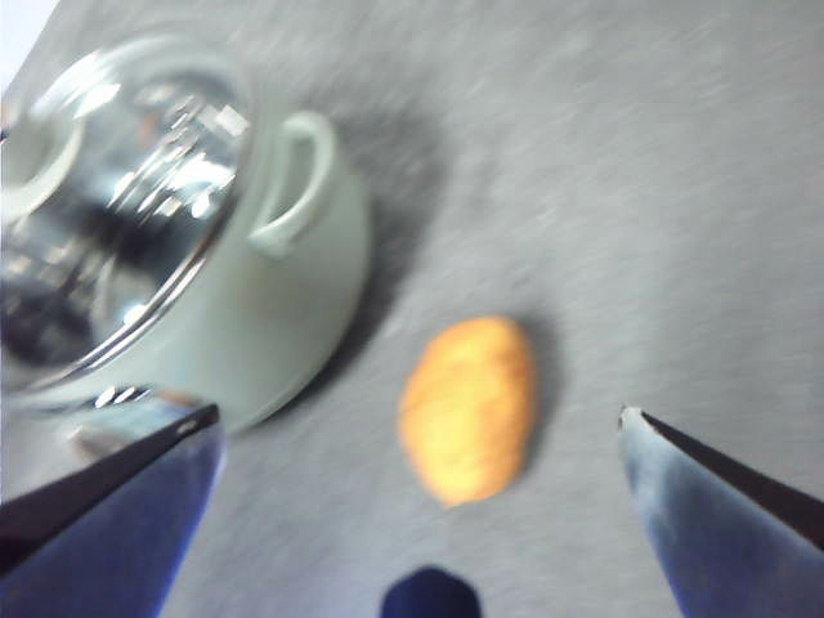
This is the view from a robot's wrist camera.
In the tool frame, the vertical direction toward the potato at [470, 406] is down.
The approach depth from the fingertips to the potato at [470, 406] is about 122 millimeters.
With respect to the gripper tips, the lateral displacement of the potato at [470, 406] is 23 millimeters to the right.
